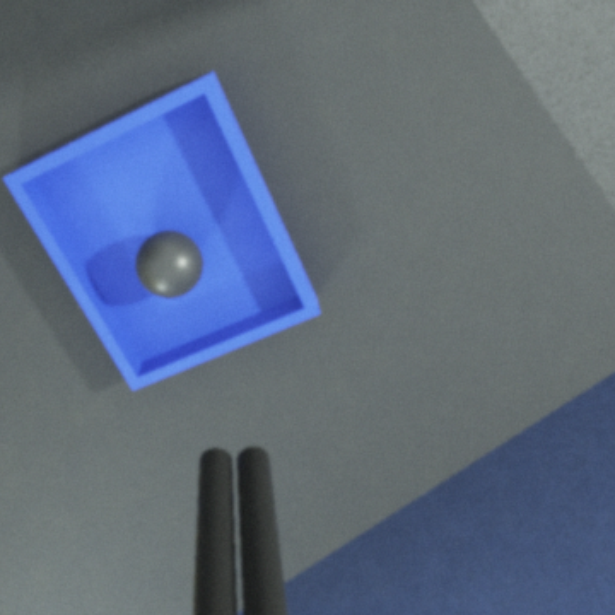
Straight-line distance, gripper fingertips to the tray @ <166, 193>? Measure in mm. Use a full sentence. Right now, the tray @ <166, 193> is 316 mm from the gripper tips.
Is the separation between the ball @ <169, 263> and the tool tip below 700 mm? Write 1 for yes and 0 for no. 1
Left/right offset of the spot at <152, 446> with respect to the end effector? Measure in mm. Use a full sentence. Lining my fingers up with the spot at <152, 446> takes a sideways move of 55 mm left.
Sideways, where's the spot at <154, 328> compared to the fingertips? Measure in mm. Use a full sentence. With respect to the gripper tips, the lateral displacement of the spot at <154, 328> is 48 mm left.
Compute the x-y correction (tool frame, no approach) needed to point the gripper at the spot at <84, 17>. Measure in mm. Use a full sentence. Depth aside, aligning with the spot at <84, 17> needs a move of 79 mm left and 74 mm up.
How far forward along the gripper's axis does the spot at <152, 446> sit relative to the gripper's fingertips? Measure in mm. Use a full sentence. Moving straight along its axis, the tool tip reaches the level of the spot at <152, 446> after 316 mm.
